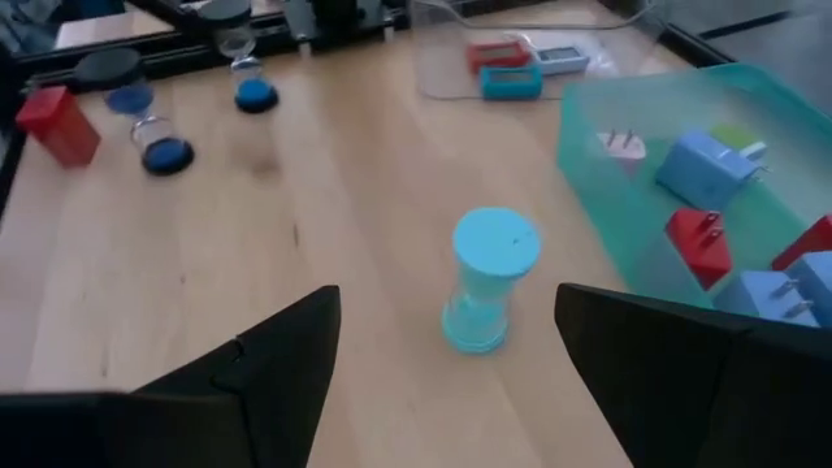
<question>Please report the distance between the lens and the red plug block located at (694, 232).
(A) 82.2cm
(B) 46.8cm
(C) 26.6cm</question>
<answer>(C) 26.6cm</answer>
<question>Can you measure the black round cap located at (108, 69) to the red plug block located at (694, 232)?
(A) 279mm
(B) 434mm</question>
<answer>(B) 434mm</answer>
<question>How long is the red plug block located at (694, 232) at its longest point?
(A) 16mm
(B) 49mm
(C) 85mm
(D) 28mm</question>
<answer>(B) 49mm</answer>
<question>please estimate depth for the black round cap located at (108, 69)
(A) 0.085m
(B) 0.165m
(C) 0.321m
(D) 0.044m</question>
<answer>(C) 0.321m</answer>
